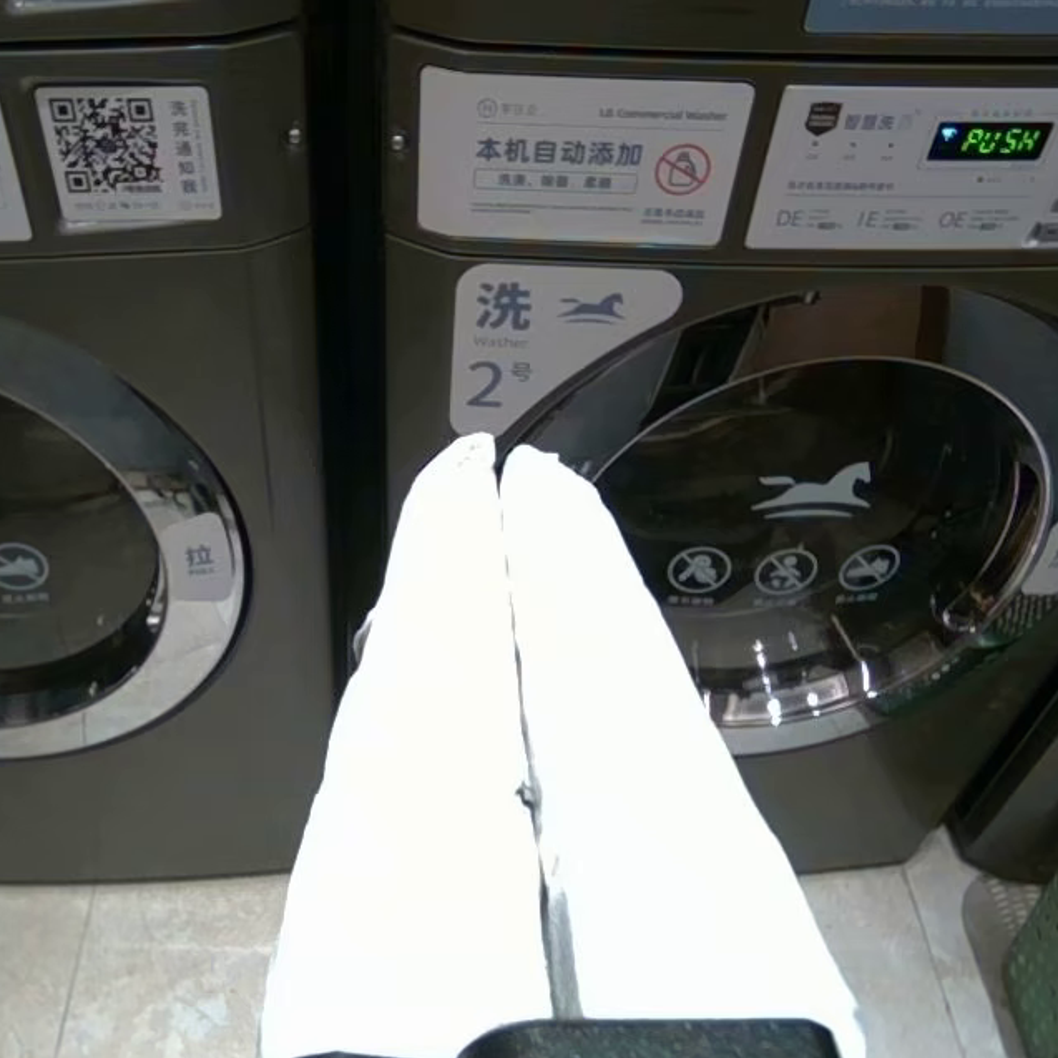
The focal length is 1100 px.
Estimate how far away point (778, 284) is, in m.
0.73
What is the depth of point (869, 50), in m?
0.61
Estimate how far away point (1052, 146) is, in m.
0.66
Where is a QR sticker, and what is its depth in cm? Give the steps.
Position in the image: (127, 137)
Endpoints: (49, 156), (212, 153)
Size in the image = √((212 − 49)² + (156 − 153)²) = 163 px
Actual size ≈ 9.8 cm
Depth = focal length × actual size / size in the image = 1100 × 9.8 / 163 = 66.1 cm
